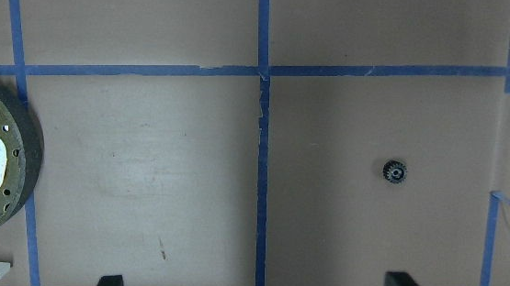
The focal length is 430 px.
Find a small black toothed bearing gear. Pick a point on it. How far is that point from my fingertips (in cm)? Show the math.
Where the fingertips would meet: pixel (251, 282), depth ~ 16.0 cm
Small black toothed bearing gear: pixel (394, 170), depth ~ 42.7 cm
Ahead = object depth - fingertip depth = 42.7 - 16.0 = 26.7 cm
Right of the fingertips ~ 16.4 cm
Down from the fingertips ~ -1.7 cm
Total distance = sqrt(ahead**2 + right**2 + down**2) = sqrt(26.7**2 + 16.4**2 + (-1.7)**2) = 31.4 cm
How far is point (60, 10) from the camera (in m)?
0.410
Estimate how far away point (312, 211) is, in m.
0.444
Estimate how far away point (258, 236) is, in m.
0.449
